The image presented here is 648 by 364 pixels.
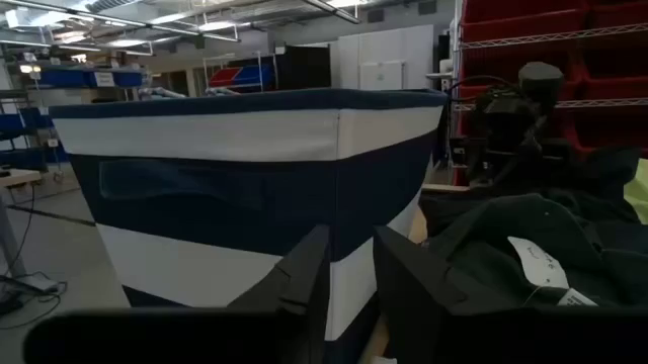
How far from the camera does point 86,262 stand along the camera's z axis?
2323mm

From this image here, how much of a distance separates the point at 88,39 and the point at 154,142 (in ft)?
21.978

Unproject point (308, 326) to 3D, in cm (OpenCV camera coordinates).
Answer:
(-0.3, 2.5, 5.7)

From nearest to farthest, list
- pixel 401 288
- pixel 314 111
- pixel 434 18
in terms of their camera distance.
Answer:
pixel 401 288
pixel 314 111
pixel 434 18

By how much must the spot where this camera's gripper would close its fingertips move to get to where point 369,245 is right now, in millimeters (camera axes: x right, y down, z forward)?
(20, 24, 125)

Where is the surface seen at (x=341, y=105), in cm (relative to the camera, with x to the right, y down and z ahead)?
(0.8, -4.0, 16.4)

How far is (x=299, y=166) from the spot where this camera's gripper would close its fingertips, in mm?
81

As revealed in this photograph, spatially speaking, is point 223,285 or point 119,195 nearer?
point 119,195

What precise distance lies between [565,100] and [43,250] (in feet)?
12.265

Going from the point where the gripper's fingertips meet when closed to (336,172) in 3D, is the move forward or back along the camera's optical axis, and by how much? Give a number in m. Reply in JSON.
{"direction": "forward", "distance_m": 0.066}

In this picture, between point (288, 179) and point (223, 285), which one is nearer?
point (288, 179)

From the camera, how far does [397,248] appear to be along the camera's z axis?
0.088 m

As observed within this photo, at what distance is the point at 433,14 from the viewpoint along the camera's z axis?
4.959m

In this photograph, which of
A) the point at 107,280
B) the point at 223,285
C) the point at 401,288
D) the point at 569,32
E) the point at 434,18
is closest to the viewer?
the point at 401,288

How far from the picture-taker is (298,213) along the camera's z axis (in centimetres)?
19.3

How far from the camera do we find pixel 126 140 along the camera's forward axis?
22.2 cm

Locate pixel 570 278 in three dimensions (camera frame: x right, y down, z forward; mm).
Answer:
(172, 66, 228)

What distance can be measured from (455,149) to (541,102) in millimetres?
149

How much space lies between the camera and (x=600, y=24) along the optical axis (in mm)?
1630

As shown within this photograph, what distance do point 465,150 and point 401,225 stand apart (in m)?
0.350

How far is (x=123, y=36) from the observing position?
5323 mm

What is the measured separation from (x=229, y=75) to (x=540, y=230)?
5.693 metres

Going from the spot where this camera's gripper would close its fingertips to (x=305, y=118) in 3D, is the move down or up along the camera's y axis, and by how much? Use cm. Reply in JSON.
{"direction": "up", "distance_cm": 5.3}

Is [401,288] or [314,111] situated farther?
[314,111]

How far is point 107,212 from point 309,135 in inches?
7.85

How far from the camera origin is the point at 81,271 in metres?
2.200

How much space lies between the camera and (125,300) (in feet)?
6.092
